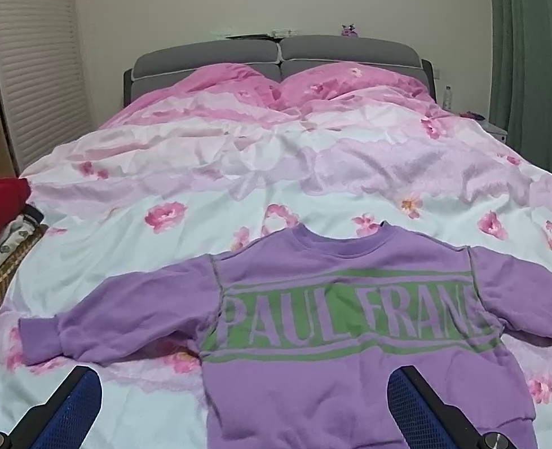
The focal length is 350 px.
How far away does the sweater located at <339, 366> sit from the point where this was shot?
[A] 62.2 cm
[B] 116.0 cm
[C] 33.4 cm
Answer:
[C] 33.4 cm
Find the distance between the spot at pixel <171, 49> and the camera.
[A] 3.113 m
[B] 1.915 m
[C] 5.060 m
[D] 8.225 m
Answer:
[B] 1.915 m
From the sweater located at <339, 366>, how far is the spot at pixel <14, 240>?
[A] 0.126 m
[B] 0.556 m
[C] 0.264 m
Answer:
[B] 0.556 m
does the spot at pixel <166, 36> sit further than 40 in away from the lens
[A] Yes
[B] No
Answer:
[A] Yes
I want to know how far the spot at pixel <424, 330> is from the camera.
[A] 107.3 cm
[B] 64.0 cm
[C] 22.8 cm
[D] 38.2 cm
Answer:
[D] 38.2 cm
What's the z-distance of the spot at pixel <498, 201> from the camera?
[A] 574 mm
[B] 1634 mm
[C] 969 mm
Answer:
[A] 574 mm
